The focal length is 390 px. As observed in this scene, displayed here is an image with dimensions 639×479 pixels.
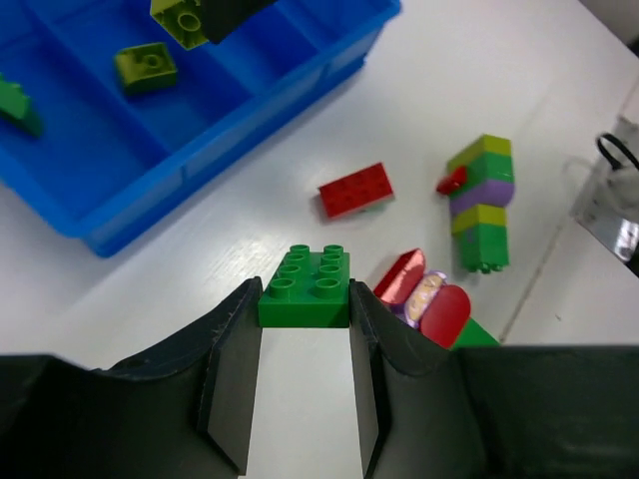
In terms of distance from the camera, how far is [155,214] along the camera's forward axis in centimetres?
31.3

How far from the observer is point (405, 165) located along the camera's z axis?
1.370 ft

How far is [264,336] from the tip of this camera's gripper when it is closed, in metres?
0.197

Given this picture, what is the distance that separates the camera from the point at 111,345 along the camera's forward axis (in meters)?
0.296

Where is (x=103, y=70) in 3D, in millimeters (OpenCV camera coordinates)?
(-196, -151, 345)

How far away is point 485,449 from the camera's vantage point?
34mm

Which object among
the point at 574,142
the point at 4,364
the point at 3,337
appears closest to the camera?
the point at 4,364

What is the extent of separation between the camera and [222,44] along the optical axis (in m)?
0.388

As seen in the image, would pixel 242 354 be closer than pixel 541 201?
Yes

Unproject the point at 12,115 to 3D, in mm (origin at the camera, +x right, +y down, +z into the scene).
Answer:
(-230, -92, 287)

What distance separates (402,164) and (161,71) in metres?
0.249

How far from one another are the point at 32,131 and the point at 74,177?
45mm

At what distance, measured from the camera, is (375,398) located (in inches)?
2.91

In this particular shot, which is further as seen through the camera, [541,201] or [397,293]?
[541,201]

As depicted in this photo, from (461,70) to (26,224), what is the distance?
1.577ft

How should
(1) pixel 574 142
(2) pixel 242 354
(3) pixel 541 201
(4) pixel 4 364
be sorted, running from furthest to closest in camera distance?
1. (1) pixel 574 142
2. (3) pixel 541 201
3. (2) pixel 242 354
4. (4) pixel 4 364

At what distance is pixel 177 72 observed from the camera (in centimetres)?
34.3

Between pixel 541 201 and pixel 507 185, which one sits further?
pixel 541 201

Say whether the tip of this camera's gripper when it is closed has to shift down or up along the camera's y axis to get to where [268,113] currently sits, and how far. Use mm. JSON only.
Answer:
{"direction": "up", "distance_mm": 125}

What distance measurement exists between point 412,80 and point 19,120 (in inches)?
15.01

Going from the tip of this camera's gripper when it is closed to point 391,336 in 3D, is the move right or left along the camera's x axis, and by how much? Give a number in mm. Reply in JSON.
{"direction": "right", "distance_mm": 22}

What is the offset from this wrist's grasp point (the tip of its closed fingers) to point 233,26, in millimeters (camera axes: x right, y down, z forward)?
(-47, -147, 84)

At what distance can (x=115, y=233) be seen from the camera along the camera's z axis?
0.951ft

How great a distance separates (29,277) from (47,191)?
69mm

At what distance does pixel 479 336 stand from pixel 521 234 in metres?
0.151

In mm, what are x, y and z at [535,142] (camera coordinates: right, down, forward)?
(265, -122, 483)

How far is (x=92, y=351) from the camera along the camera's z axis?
29.1 cm
